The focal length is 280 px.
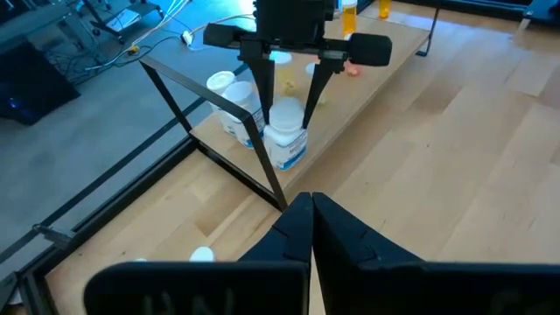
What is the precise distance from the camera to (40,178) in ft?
5.25

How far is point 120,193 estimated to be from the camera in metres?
0.42

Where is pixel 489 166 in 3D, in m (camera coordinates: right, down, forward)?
(0.267, 0.009, 0.362)

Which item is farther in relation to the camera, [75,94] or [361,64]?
[75,94]

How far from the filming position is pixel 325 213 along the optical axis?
8.5 cm

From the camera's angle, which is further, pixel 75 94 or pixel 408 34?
pixel 75 94

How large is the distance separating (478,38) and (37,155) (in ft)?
7.39

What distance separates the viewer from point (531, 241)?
29.8 centimetres

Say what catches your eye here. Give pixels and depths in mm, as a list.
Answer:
- chunky white medicine bottle (286, 142): 315 mm

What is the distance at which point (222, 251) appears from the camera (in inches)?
13.93

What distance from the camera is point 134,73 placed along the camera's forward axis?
2.17 meters

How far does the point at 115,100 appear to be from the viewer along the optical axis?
1980mm

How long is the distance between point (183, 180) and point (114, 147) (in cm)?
148.5

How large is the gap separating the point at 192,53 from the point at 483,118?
6.613 feet

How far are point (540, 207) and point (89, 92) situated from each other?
2564 millimetres

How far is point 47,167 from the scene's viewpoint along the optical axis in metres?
1.65

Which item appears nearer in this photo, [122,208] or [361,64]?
[361,64]

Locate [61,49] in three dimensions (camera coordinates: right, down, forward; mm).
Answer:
(-1799, -900, 2284)
